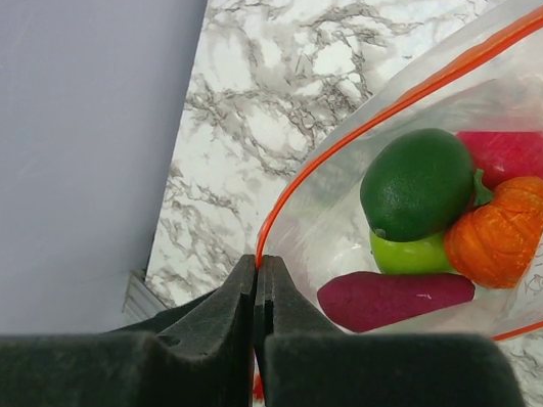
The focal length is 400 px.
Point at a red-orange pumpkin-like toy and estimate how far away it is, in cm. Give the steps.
Location: (492, 242)
Opposite edges: (471, 280), (523, 177)
Span in the image = sqrt((523 - 471)^2 + (280 - 177)^2) = 115 px
Physical span: about 6.8 cm
Depth = focal length * physical span / span in the image = 400 * 6.8 / 115 = 23.7 cm
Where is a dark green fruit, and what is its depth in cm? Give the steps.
Location: (416, 184)
Opposite edges: (362, 206), (472, 163)
Span in the image = sqrt((472 - 362)^2 + (206 - 163)^2) = 118 px
Physical span: about 7.2 cm
Depth = focal length * physical span / span in the image = 400 * 7.2 / 118 = 24.4 cm
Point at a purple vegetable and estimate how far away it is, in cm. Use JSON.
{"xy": [362, 301], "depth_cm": 27.4}
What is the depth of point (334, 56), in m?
0.464
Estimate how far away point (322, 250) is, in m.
0.455
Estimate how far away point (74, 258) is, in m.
0.673
